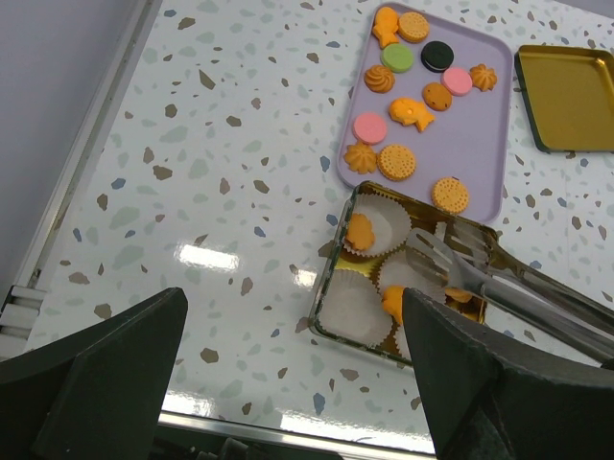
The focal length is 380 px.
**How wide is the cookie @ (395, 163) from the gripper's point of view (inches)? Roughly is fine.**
2 inches.

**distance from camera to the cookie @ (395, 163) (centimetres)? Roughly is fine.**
47 centimetres.

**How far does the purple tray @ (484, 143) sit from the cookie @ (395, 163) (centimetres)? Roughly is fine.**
14 centimetres.

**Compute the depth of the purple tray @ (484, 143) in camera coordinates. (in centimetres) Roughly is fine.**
51 centimetres.

